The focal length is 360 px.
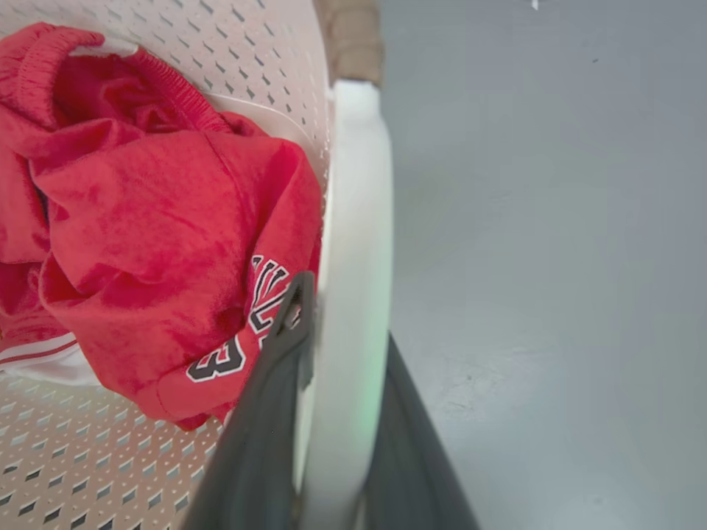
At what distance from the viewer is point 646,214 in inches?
11.63

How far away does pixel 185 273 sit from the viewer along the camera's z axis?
0.564ft

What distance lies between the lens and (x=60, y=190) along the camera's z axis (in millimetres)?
159

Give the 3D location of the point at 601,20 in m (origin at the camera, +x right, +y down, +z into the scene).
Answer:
(0.180, -0.178, 0.271)

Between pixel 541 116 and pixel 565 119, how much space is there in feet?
0.059

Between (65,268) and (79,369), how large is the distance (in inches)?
3.42

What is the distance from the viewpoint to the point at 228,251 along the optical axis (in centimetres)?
17.8

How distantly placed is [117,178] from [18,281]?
116 mm

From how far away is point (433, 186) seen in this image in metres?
0.310

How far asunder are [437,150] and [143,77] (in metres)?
0.217

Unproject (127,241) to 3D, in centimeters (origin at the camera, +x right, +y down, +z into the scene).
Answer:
(-10.8, -1.1, 16.4)

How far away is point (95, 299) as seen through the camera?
6.40 inches

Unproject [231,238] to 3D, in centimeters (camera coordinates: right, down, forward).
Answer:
(-6.2, -1.3, 17.9)

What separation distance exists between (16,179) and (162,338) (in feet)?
0.383

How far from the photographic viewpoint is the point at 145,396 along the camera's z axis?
0.590 feet

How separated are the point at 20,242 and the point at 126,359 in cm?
9.2

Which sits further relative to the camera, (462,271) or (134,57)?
(462,271)

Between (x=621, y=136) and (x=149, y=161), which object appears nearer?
(x=149, y=161)

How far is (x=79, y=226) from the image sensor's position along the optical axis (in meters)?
0.160

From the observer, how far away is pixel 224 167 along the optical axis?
0.588ft

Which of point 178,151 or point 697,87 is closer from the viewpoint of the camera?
point 178,151
